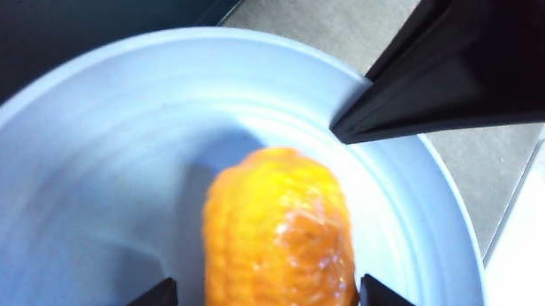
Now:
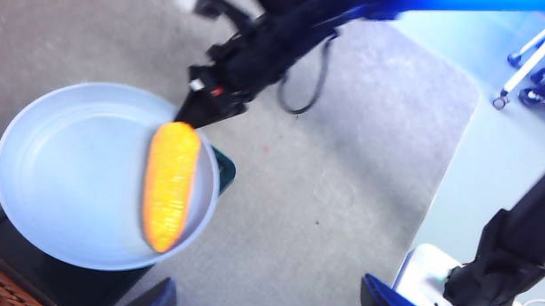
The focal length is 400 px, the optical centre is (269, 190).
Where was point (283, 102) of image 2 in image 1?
out of view
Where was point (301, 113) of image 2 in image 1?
out of view
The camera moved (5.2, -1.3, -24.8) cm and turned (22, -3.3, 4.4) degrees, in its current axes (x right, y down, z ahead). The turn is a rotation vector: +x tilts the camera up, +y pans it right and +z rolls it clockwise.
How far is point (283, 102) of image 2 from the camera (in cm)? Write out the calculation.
In image 1: out of view, so can't triangulate
Estimated depth ~ 66.5 cm
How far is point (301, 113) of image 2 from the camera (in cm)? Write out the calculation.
In image 1: out of view, so can't triangulate
Estimated depth ~ 66.4 cm
